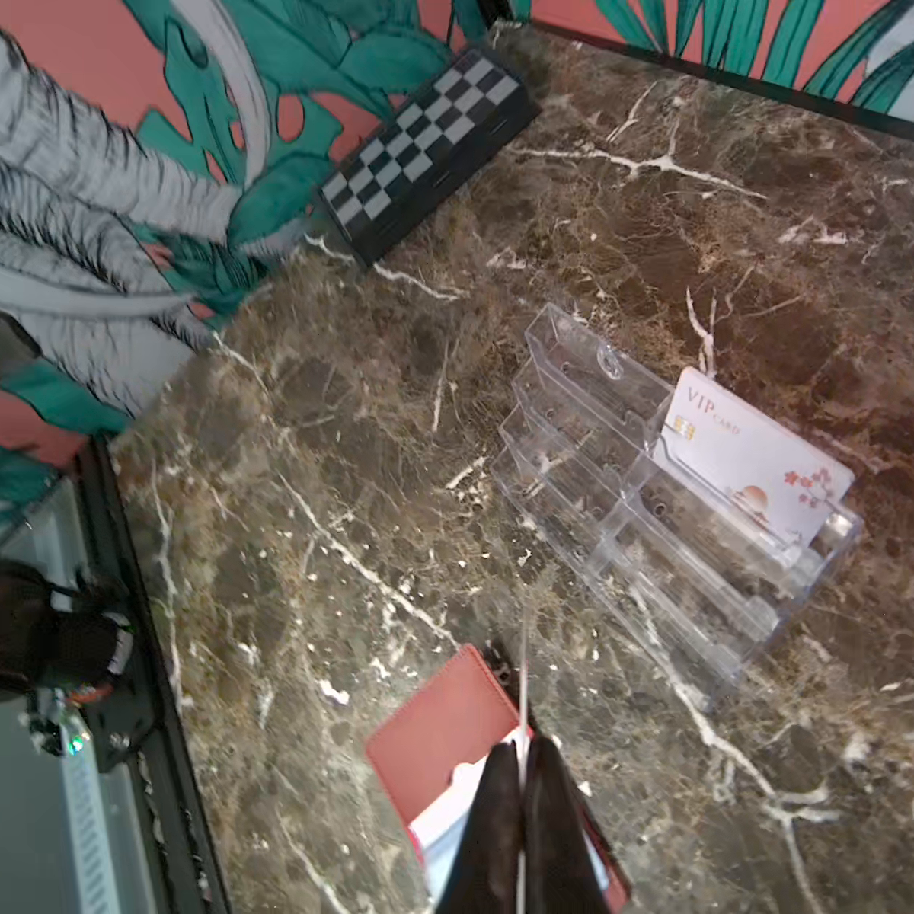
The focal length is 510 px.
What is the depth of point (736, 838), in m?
0.27
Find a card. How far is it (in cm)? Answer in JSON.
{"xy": [759, 464], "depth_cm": 23.3}
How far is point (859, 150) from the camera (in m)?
0.38
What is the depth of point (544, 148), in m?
0.52
